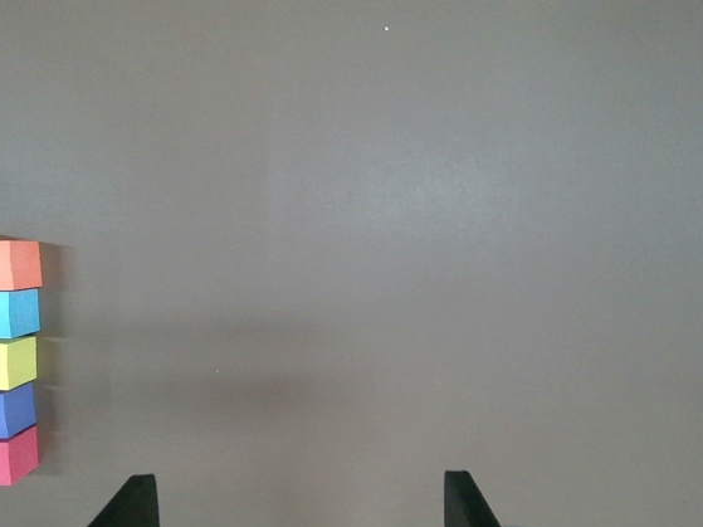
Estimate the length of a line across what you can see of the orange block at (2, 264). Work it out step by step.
True span ≈ 6.1 cm
Opposite edges: (2, 240), (3, 289)
Span in pixels = √((3 - 2)² + (289 - 240)²) = 49 px
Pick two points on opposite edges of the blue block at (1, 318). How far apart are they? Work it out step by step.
True span ≈ 5.7 cm
Opposite edges: (0, 293), (2, 338)
Span in pixels = √((2 - 0)² + (338 - 293)²) = 45 px
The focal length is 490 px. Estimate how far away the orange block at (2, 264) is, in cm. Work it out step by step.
Depth = focal length · true span / span in pixels = 490 · 6.1 / 49 = 61.0 cm
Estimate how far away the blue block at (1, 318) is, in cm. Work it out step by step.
Depth = focal length · true span / span in pixels = 490 · 5.7 / 45 = 62.1 cm
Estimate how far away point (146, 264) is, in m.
0.66
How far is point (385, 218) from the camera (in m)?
0.65
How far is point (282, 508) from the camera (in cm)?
69.8
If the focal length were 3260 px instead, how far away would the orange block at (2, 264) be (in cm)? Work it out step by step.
Depth = focal length · true span / span in pixels = 3260 · 6.1 / 49 = 405.8 cm
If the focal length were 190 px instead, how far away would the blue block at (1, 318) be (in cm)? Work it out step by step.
Depth = focal length · true span / span in pixels = 190 · 5.7 / 45 = 24.1 cm
